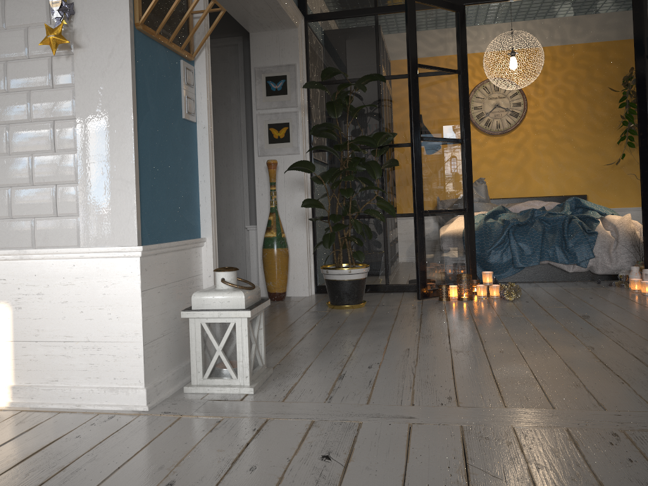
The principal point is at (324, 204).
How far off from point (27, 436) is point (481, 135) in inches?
246

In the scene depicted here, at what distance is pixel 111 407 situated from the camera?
2037 millimetres

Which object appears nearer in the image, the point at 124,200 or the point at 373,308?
the point at 124,200

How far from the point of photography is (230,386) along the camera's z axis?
2179mm

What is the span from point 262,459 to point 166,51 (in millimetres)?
1625

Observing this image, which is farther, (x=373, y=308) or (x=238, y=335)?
(x=373, y=308)

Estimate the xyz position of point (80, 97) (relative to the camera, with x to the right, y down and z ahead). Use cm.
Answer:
(-90, -40, 207)

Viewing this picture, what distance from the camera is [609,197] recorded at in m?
6.80

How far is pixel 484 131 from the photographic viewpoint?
7.04 meters

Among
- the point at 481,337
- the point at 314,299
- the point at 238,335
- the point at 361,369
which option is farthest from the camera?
the point at 314,299

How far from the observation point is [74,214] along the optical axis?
6.81 feet

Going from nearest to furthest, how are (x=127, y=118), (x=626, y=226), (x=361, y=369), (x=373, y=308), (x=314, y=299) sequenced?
1. (x=127, y=118)
2. (x=361, y=369)
3. (x=373, y=308)
4. (x=314, y=299)
5. (x=626, y=226)

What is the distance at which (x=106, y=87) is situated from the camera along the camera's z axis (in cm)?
205

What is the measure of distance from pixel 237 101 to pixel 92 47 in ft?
10.1

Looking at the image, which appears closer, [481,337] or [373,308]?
[481,337]

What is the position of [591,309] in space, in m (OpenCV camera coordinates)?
(1.71, 0.67, 3.59)

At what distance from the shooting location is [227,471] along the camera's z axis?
59.8 inches

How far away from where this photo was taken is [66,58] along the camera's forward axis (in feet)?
6.83

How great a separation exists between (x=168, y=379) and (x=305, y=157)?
2.78 m

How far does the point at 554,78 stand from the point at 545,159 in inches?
39.9

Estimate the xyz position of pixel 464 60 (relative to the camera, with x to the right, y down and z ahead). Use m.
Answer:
(1.14, -1.16, 4.51)

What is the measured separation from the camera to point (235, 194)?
5.12 m

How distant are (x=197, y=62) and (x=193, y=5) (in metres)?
0.35
